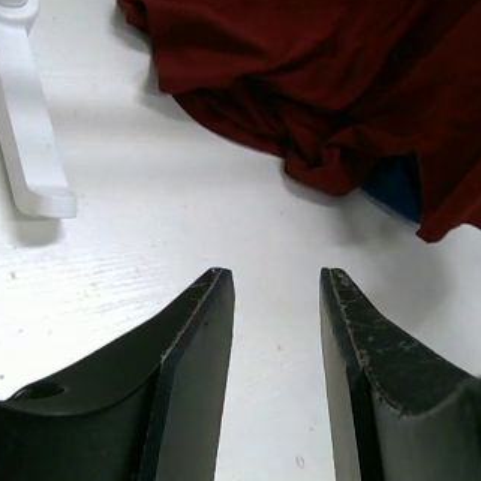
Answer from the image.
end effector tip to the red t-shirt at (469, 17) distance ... 17.7 inches
